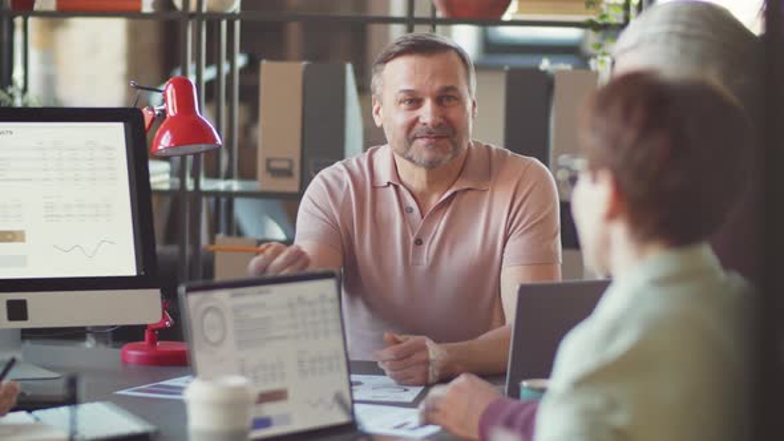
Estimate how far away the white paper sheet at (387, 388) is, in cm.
276.8
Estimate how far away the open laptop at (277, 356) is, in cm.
238.8
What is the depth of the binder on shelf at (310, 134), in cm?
421.8
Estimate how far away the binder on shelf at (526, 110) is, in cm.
425.8
